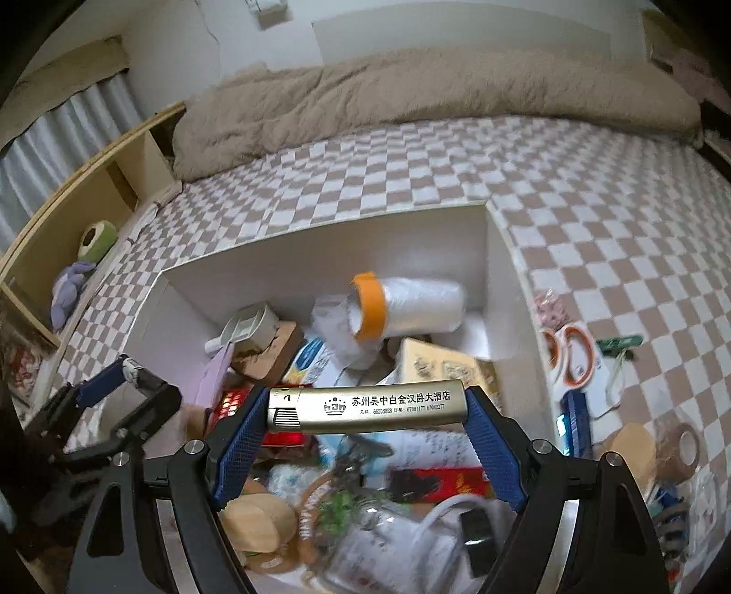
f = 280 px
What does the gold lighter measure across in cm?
1.8
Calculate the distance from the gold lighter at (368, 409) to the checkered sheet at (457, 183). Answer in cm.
39.9
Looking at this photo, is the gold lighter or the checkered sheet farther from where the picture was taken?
checkered sheet
